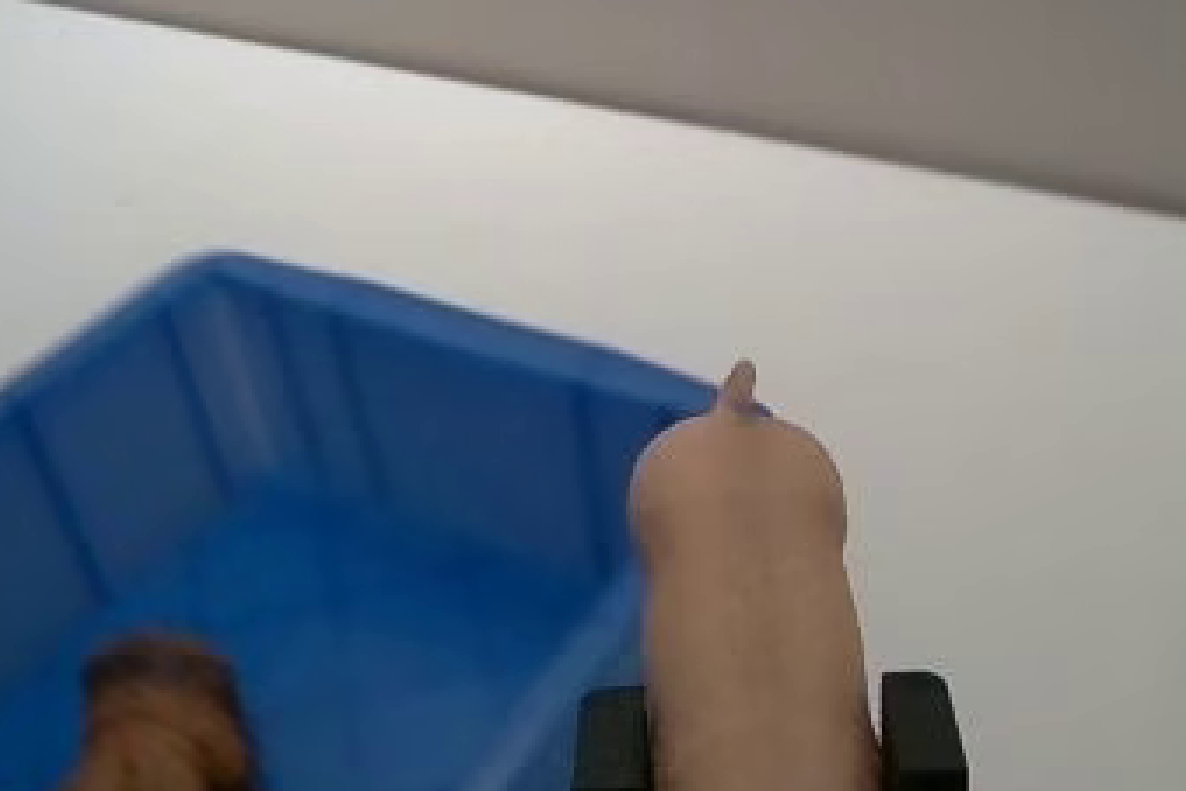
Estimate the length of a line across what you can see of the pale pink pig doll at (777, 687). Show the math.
Actual span ≈ 2.5 cm
Opposite edges: (651, 706), (866, 674)
Apparent span = √((866 - 651)² + (706 - 674)²) = 217 px
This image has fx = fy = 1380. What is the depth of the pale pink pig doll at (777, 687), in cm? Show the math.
Distance from the camera = focal length × actual span / apparent span = 1380 × 2.5 / 217 = 15.9 cm
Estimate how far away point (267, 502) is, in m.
0.388
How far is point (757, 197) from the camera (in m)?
0.520
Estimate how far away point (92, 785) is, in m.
0.283
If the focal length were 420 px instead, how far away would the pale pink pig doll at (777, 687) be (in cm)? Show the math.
Distance from the camera = focal length × actual span / apparent span = 420 × 2.5 / 217 = 4.8 cm
